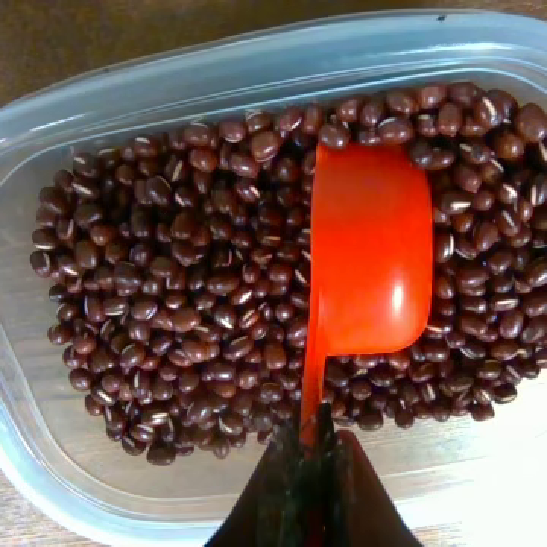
In the wrist camera frame, the gripper points at the scoop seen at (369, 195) by going up.
To reach the scoop, the hand has to go right.
The gripper's remaining advance to be level with the scoop is 4 cm.
